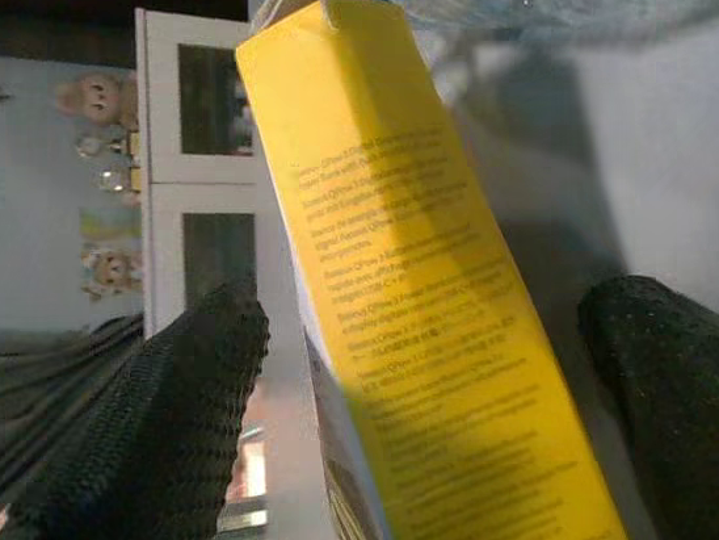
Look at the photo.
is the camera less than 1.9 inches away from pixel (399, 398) nope
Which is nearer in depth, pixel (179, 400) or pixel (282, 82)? pixel (179, 400)
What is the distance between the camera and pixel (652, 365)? 2.9 inches
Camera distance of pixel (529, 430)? 3.1 inches
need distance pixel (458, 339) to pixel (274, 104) 2.0 inches
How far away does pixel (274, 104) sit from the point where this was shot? 3.7 inches
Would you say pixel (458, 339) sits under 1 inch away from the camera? nope
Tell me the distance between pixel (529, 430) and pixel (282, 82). 2.8 inches
